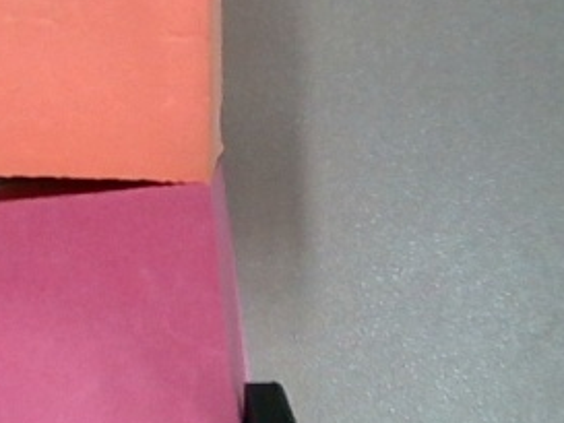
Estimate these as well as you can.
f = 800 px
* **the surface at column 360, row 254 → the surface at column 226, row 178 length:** 3.7 centimeters
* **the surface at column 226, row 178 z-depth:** 19.6 centimeters
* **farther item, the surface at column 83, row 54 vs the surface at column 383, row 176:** the surface at column 383, row 176
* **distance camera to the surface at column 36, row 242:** 13.7 centimeters
